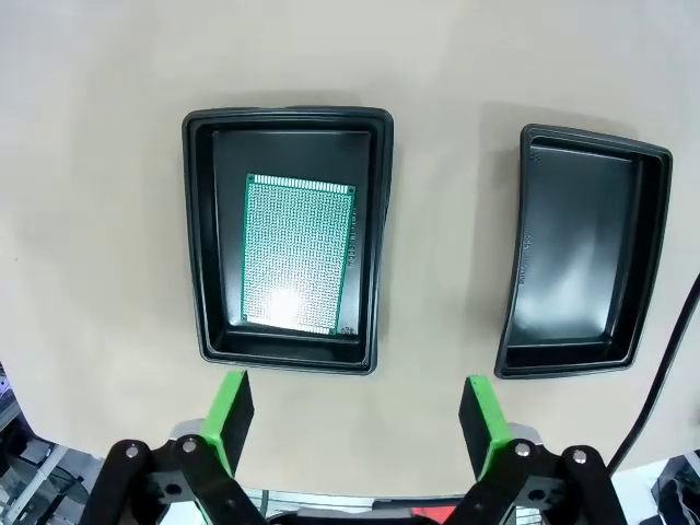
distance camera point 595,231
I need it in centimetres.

The depth is 27.0 cm.

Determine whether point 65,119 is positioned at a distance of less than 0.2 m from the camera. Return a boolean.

False

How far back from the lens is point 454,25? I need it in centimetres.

Around 23.0 cm.

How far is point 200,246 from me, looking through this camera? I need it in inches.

Roughly 10.5 in.

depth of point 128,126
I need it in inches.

About 10.4 in.

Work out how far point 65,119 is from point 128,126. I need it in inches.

I get 3.0 in.

